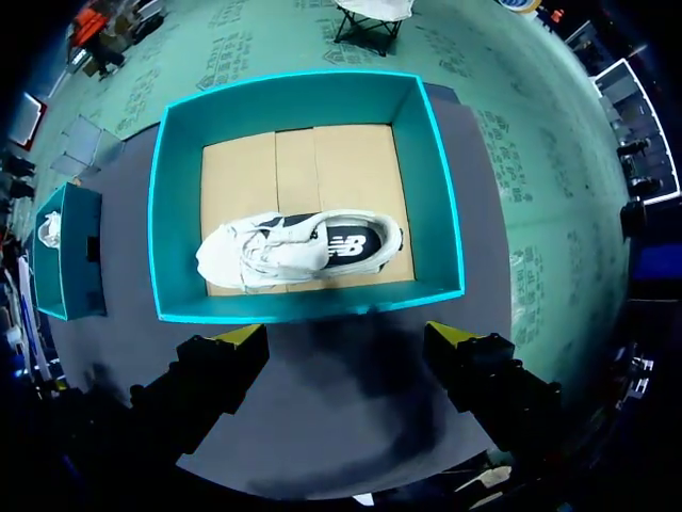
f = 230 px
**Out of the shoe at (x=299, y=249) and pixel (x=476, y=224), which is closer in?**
The shoe at (x=299, y=249).

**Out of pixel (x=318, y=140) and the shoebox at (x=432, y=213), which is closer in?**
The shoebox at (x=432, y=213).

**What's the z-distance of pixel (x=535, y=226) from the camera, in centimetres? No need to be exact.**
Roughly 131 cm.

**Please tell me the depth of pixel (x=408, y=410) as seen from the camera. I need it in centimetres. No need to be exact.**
Roughly 35 cm.

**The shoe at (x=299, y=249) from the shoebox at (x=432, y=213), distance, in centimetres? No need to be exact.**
Roughly 18 cm.

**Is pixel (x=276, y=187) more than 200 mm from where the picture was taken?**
Yes.

